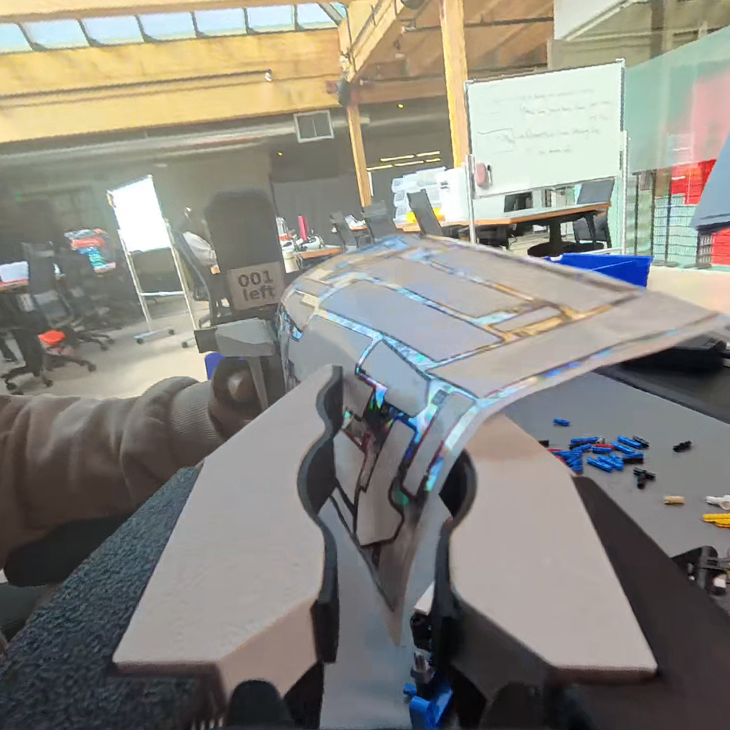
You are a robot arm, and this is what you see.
If I'm looking through this camera, how far away is the spot at pixel x=316, y=486?
A. 0.10 meters B. 0.21 meters
A.
If I'm looking through this camera, how far away is the spot at pixel x=175, y=521?
A. 0.06 meters B. 0.08 meters
B.
If I'm looking through this camera, how far away is the spot at pixel x=588, y=218?
A. 7.03 meters B. 3.76 meters
B.
